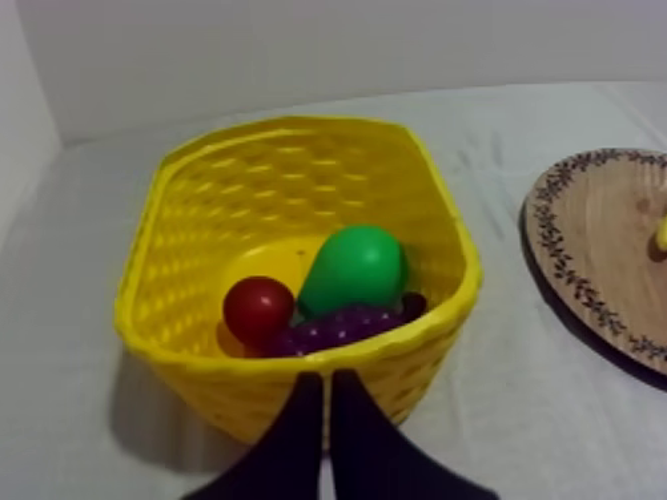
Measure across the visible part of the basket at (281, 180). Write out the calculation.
Actual size: about 18.8 cm
Edges: (116, 300), (476, 251)
Size in pixels = sqrt((476 - 116)^2 + (300 - 251)^2) = 363 px
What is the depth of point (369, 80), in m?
0.615
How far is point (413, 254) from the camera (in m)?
0.338
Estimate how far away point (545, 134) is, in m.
0.509
